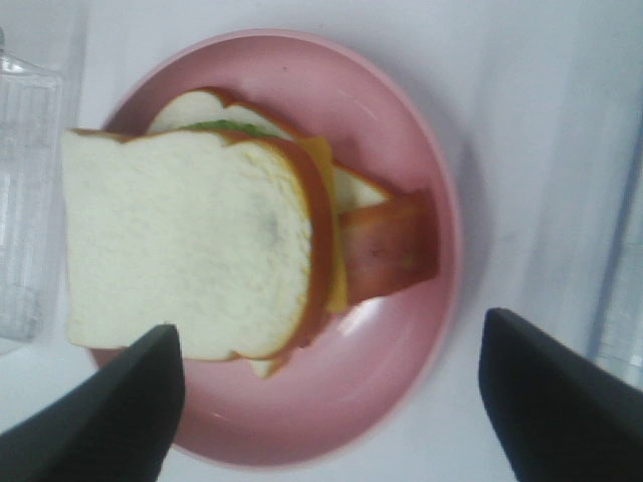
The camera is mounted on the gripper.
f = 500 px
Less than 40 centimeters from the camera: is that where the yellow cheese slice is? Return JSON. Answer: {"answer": true}
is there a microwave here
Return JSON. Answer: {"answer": false}
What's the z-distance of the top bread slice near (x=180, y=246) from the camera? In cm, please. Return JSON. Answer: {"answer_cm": 21.7}
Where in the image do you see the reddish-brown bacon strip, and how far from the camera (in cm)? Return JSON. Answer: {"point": [386, 246], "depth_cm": 22.0}
